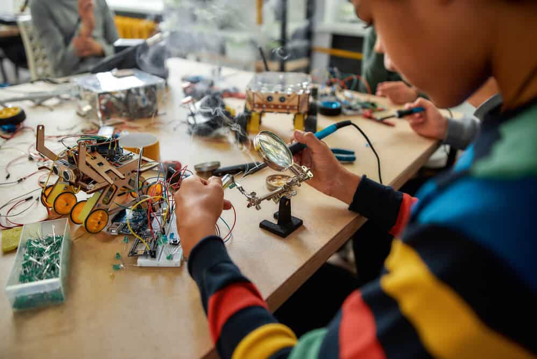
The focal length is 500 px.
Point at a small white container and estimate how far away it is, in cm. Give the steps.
Location: (45, 286)
Edges: (27, 308), (56, 220)
Span in the image = √((56 - 27)² + (308 - 220)²) = 93 px
Physical span ≈ 10.4 cm
Distance from the camera = focal length × physical span / span in the image = 500 × 10.4 / 93 = 55.9 cm
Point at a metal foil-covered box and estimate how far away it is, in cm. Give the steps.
Location: (121, 94)
Edges: (80, 96), (164, 93)
Span in the image = √((164 - 80)² + (96 - 93)²) = 84 px
Physical span ≈ 17.5 cm
Distance from the camera = focal length × physical span / span in the image = 500 × 17.5 / 84 = 104.2 cm
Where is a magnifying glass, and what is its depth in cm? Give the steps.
Location: (273, 151)
Edges: (257, 134), (289, 168)
Span in the image = √((289 - 257)² + (168 - 134)²) = 47 px
Physical span ≈ 6.6 cm
Distance from the camera = focal length × physical span / span in the image = 500 × 6.6 / 47 = 70.2 cm
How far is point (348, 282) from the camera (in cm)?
83.8
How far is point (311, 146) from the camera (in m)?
0.762
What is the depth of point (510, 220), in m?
0.399
